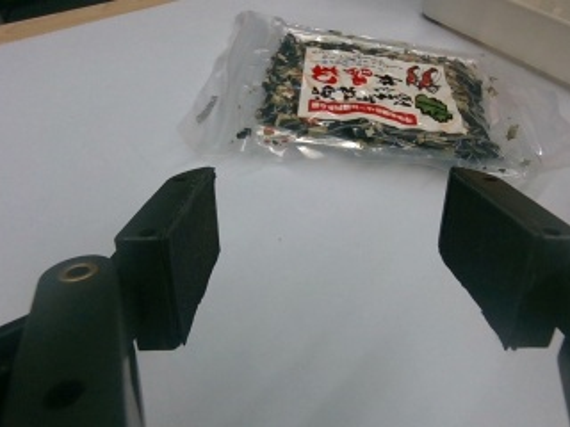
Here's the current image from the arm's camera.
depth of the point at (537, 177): 26.6 cm
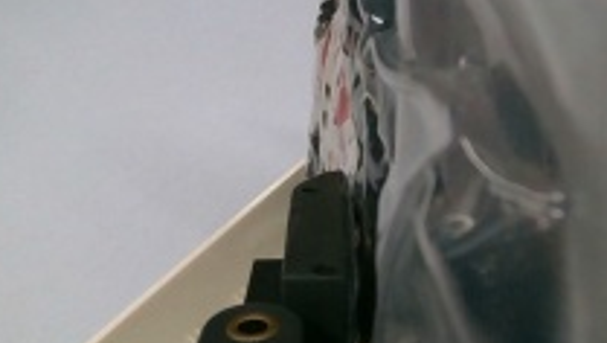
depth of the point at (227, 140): 35.1 cm
